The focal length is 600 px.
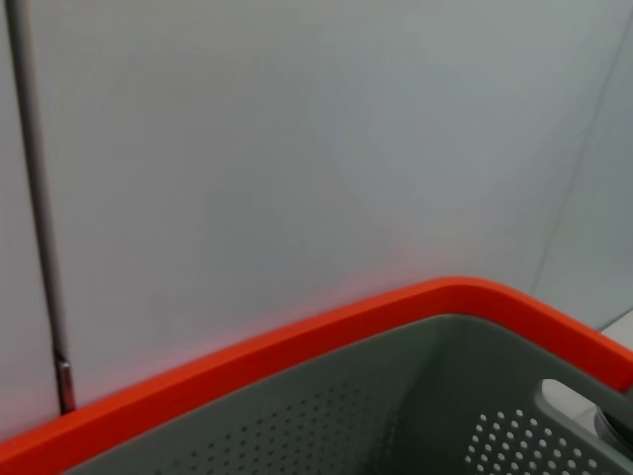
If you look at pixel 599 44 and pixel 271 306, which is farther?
pixel 599 44

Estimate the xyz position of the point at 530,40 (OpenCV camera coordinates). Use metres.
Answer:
(0.128, -0.117, 0.353)

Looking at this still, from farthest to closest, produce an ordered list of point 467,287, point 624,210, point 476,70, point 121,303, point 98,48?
point 624,210 > point 467,287 > point 476,70 > point 121,303 > point 98,48

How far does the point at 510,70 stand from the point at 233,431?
257 mm

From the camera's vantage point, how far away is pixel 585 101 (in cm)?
42.6

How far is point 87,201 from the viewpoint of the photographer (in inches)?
8.93

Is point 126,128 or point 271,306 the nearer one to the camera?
point 126,128

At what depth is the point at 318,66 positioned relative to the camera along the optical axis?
26.5 centimetres

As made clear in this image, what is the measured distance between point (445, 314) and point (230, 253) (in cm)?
16.9

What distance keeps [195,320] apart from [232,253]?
37 millimetres

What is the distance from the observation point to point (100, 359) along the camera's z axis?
0.264 m

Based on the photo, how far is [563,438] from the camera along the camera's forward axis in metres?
0.372

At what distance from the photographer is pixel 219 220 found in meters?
0.269

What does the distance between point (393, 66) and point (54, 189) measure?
0.165 metres

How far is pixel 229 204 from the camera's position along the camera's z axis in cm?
26.9

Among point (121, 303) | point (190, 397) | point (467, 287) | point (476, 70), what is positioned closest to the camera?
point (121, 303)

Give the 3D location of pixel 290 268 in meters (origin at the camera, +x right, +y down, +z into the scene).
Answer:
(-0.010, 0.014, 0.313)

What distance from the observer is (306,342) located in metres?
0.328

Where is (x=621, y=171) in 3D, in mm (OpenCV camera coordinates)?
(267, -60, 521)

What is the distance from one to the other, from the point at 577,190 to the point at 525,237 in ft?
0.205

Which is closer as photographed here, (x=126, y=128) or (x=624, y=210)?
(x=126, y=128)

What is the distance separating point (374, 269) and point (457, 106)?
4.11 inches

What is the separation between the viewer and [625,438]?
38.9cm
